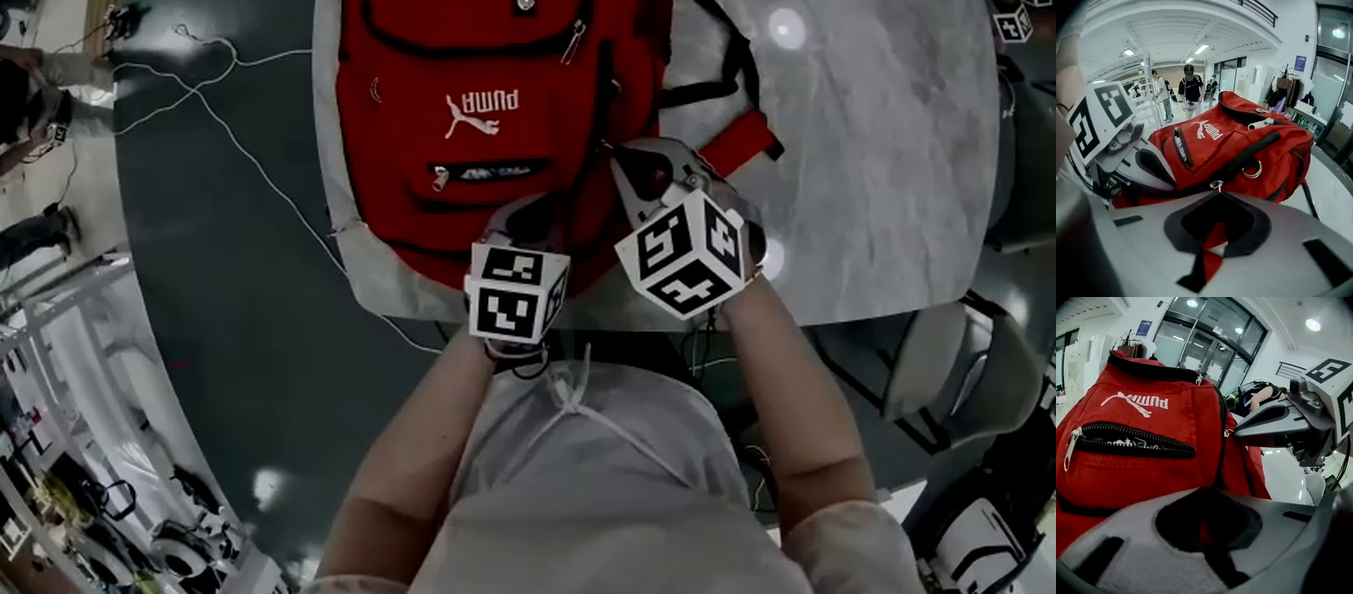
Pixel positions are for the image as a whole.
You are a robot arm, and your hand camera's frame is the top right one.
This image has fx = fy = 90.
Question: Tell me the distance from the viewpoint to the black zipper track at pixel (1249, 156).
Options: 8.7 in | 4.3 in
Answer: 4.3 in

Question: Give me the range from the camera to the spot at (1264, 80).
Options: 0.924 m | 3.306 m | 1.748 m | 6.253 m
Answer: 1.748 m

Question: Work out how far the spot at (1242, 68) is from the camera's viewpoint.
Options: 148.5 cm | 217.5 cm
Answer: 217.5 cm

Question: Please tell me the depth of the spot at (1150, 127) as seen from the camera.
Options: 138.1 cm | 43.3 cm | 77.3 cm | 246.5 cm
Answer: 246.5 cm

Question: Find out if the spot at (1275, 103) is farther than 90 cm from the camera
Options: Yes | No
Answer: Yes

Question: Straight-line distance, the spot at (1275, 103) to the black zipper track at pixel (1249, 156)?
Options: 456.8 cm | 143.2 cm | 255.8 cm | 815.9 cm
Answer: 255.8 cm

